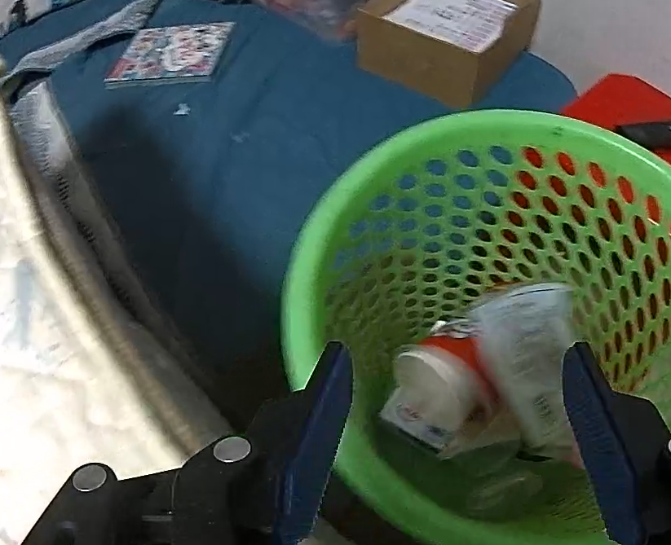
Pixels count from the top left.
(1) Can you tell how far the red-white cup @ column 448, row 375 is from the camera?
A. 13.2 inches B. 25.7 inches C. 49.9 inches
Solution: A
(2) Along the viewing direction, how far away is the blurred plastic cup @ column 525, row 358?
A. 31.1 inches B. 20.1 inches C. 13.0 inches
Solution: C
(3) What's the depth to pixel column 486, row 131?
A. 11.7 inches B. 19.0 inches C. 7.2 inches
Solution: A
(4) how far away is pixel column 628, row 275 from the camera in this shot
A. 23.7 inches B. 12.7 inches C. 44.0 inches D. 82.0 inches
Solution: B
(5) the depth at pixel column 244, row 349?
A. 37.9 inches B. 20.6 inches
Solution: B
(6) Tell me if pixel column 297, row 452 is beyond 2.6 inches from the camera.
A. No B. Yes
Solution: B
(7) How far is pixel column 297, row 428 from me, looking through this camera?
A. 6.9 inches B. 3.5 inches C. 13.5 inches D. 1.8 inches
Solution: B
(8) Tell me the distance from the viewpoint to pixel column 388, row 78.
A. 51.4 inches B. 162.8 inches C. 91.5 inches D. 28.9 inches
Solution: D
